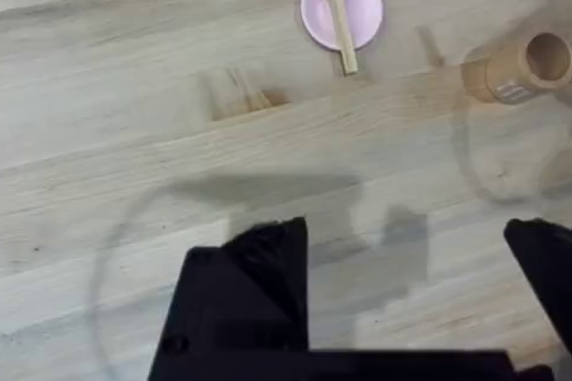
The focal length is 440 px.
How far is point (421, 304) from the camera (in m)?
0.430
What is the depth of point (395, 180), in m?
0.429
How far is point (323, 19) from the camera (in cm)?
41.8
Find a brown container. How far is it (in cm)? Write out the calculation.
Position in the image: (531, 67)
Endpoints: (516, 40), (543, 92)
Size in the image = sqrt((543 - 516)^2 + (92 - 40)^2) = 59 px
True size: about 5.3 cm
Depth = focal length * true size / size in the image = 440 * 5.3 / 59 = 39.5 cm
